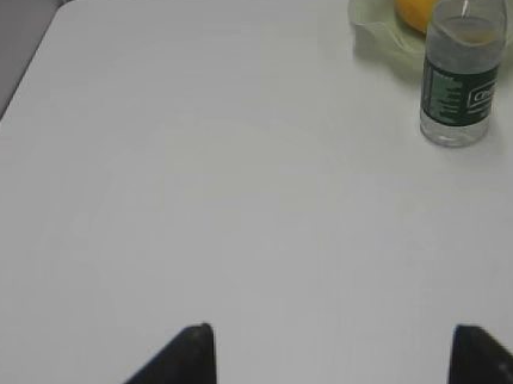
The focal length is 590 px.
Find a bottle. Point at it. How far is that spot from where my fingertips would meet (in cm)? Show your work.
Where the fingertips would meet: pixel (328, 366), depth ≈ 12.0 cm
Bottle: pixel (467, 25), depth ≈ 42.5 cm
Forward = object depth - fingertip depth = 42.5 - 12.0 = 30.5 cm
Right of the fingertips ≈ 10.6 cm
Down from the fingertips ≈ -16.6 cm
Straight-line distance = √(forward² + right² + down²) = √(30.5² + 10.6² + (-16.6)²) = 36.3 cm
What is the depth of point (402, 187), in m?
0.47
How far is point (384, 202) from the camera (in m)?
0.46
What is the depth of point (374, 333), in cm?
38.8
